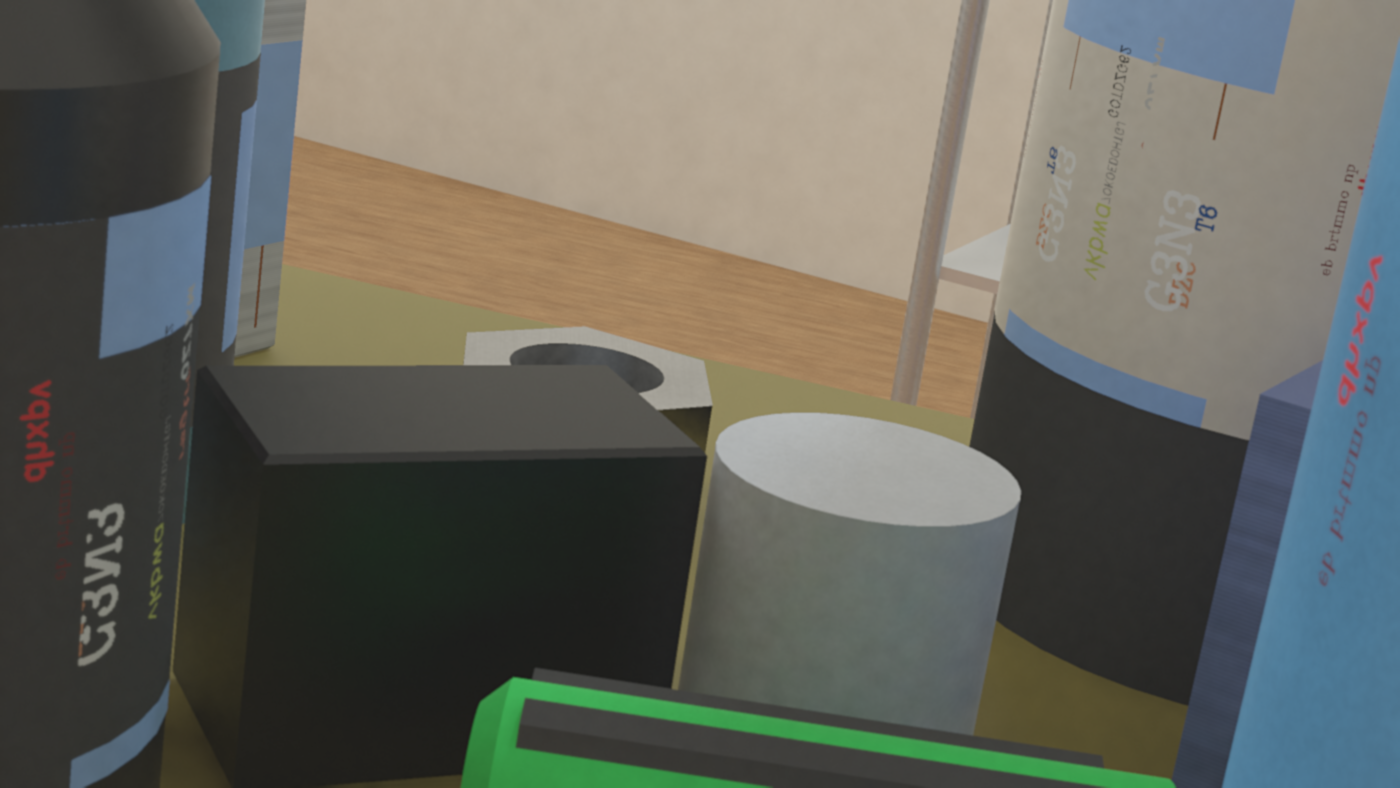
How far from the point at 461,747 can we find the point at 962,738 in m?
0.063

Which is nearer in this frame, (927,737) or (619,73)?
(927,737)

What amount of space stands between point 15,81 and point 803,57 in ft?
12.118

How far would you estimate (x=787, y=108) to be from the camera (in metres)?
3.894

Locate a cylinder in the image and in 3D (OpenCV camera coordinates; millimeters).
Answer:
(849, 570), at (17, 20, 272)

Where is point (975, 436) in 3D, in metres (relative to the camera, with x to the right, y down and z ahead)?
(0.042, 0.007, 0.368)

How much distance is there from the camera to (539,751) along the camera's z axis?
24.5 cm

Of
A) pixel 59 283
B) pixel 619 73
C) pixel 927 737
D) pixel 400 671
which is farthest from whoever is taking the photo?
pixel 619 73

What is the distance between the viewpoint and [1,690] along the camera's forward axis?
0.753 feet

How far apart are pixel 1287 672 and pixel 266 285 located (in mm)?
268

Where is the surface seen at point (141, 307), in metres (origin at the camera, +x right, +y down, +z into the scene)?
(-0.053, -0.008, 0.229)

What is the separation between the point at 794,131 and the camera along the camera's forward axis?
3.897 metres

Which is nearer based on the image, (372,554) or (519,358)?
(372,554)

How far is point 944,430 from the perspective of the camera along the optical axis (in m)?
0.439

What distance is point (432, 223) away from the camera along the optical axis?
12.812ft

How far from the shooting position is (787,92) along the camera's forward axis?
388.7 centimetres

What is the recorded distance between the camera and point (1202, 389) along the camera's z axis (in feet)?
1.069

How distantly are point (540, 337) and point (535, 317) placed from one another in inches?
122.54
